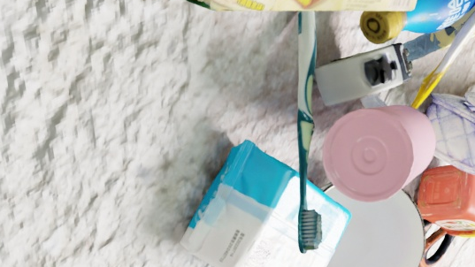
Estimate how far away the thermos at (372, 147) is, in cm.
65.1
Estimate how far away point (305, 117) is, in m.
0.563
